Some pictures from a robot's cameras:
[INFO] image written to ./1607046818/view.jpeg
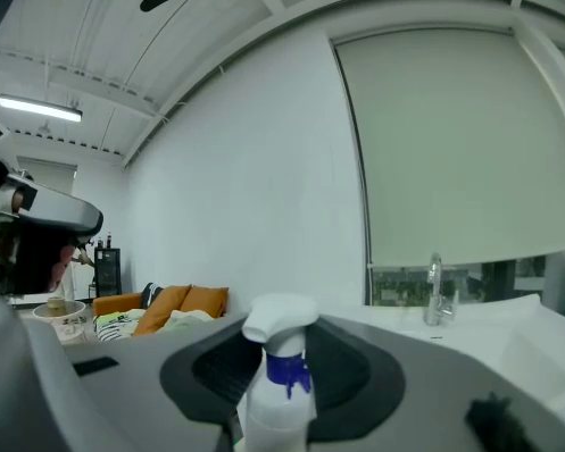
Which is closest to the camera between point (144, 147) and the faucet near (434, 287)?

The faucet near (434, 287).

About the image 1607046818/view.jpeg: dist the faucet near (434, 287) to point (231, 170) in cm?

115.3 cm.

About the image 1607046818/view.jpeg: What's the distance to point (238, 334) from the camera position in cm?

7.7 cm.

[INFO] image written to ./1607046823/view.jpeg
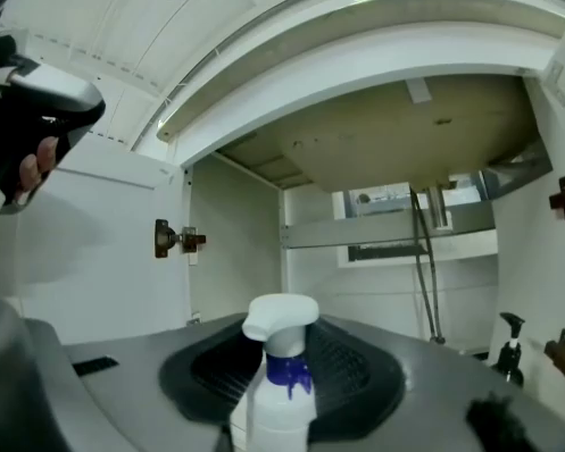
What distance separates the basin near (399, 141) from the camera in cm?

20.7 cm.

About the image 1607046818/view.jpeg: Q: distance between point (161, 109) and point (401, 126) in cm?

239.3 cm.

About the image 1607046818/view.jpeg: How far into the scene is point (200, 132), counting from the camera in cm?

129.4 cm.

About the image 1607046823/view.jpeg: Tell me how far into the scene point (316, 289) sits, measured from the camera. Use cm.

59.6 cm.

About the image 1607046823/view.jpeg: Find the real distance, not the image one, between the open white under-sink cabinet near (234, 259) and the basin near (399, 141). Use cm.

41.2 cm.

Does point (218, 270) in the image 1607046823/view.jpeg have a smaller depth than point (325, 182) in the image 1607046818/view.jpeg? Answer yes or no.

Yes.

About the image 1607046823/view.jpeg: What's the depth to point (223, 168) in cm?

40.6 cm.

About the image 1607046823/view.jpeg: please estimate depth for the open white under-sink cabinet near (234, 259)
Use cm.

41.1 cm.

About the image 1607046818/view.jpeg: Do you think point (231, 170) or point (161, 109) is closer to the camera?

Point (231, 170).

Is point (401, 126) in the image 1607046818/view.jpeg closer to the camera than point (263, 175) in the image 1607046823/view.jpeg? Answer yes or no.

No.

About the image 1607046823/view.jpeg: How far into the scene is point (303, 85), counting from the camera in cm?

15.7 cm.

